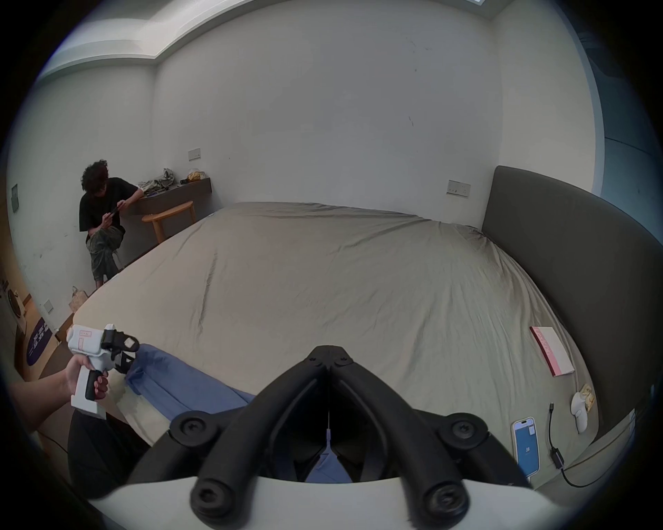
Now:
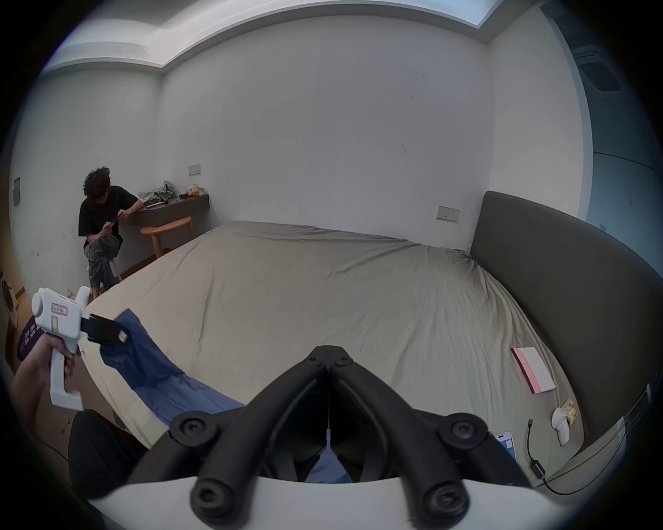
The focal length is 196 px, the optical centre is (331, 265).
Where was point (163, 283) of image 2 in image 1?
[164, 267]
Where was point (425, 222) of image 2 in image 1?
[434, 197]
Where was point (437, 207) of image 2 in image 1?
[447, 181]
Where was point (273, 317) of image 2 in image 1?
[278, 295]
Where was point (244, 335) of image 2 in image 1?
[247, 314]
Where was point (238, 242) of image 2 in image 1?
[241, 222]
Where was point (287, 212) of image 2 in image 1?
[291, 190]
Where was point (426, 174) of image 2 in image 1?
[435, 147]
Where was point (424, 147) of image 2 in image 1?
[431, 120]
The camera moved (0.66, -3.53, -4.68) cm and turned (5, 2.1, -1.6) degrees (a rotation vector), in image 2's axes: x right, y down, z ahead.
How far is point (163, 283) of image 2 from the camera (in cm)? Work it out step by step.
In image 1: (164, 267)
Lens distortion: too large to triangulate
Estimated depth ≈ 66.9 cm
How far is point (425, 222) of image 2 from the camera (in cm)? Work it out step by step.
In image 1: (434, 197)
Lens distortion: too large to triangulate
Estimated depth ≈ 128.3 cm
